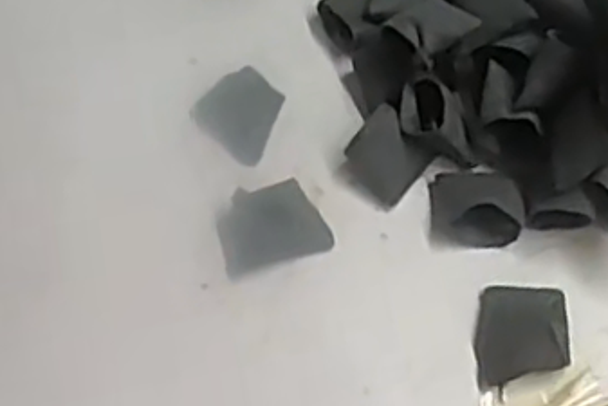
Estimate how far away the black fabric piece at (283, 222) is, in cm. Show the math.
Opposite edges: (222, 252), (326, 223)
Real size ≈ 4.8 cm
Size in pixels = √((326 − 222)² + (252 − 223)²) = 108 px
Focal length ≈ 1030 px
Depth = focal length × real size / size in pixels = 1030 × 4.8 / 108 = 45.8 cm
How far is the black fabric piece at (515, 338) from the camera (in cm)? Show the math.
Opposite edges: (501, 285), (501, 389)
Real size ≈ 4.4 cm
Size in pixels = 389 − 285 = 104 px
Depth = focal length × real size / size in pixels = 1030 × 4.4 / 104 = 43.6 cm
